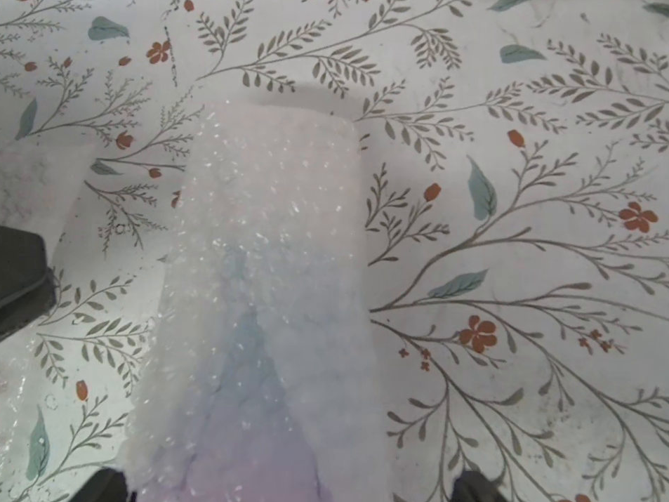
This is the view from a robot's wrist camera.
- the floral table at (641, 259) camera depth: 23 cm
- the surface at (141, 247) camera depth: 25 cm
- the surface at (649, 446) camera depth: 21 cm
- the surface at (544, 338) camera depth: 22 cm
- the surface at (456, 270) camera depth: 24 cm
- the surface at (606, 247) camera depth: 23 cm
